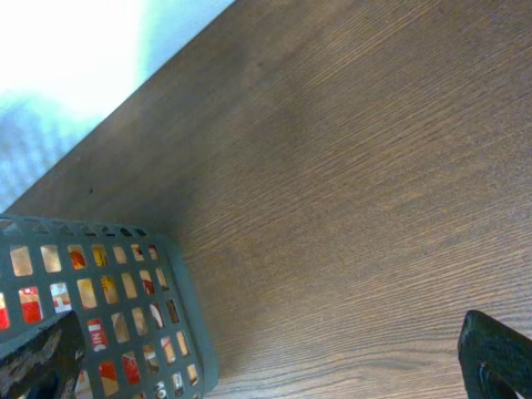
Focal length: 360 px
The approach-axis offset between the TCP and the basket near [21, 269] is 154 mm.
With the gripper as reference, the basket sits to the left.
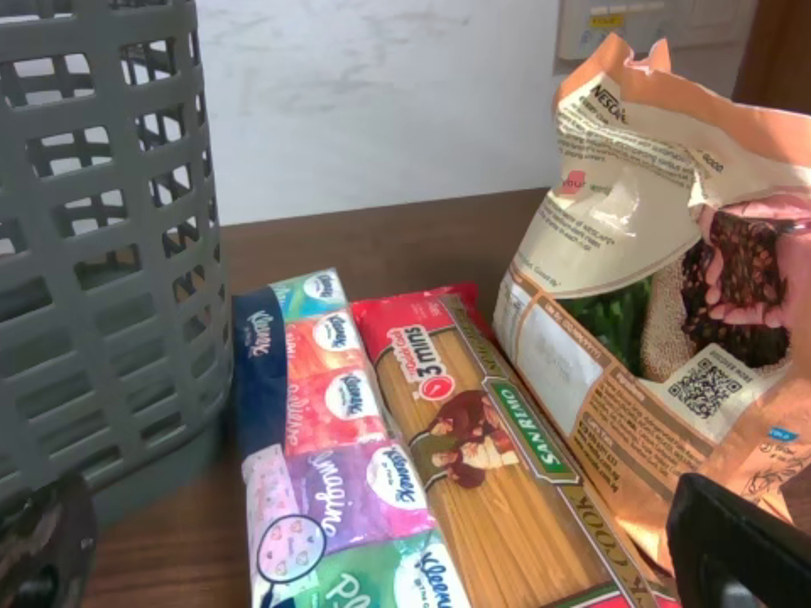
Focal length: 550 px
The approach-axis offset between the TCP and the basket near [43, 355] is 113 mm.
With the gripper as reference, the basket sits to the left.
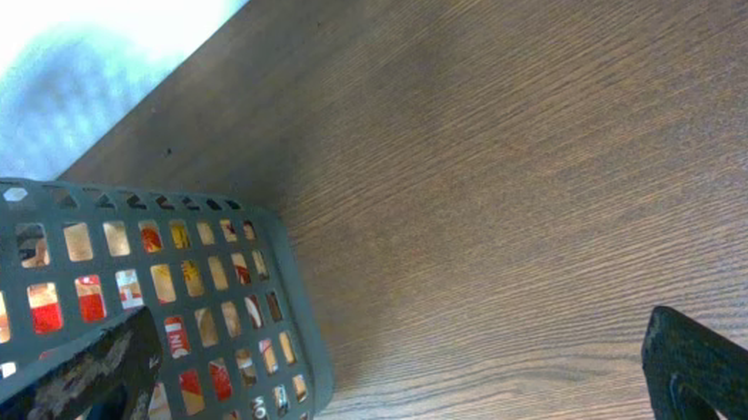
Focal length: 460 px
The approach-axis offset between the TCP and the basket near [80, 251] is 156 mm.
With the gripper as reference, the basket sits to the left.
